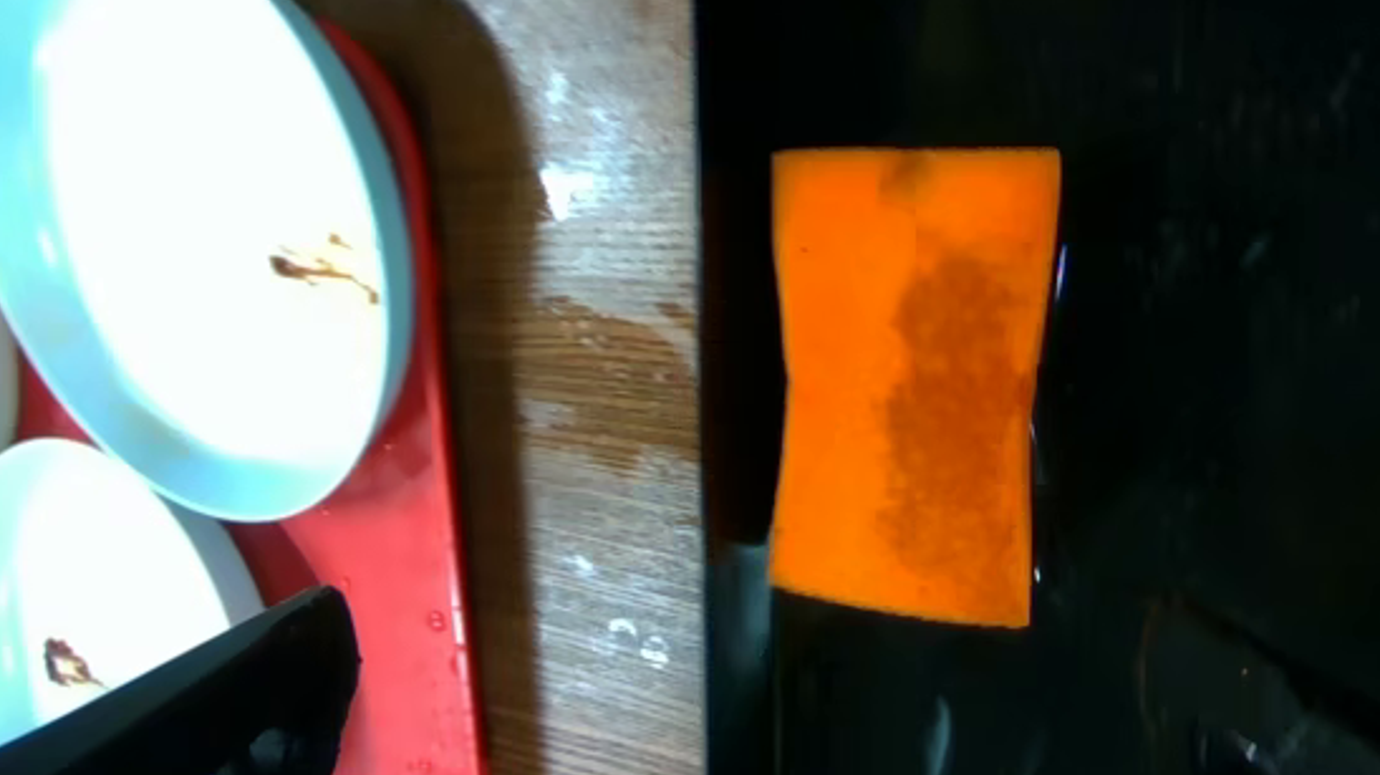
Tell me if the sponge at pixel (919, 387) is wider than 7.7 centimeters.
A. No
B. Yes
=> A. No
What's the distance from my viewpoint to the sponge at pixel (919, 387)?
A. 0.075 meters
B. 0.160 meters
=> B. 0.160 meters
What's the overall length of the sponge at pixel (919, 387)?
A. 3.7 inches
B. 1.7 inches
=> A. 3.7 inches
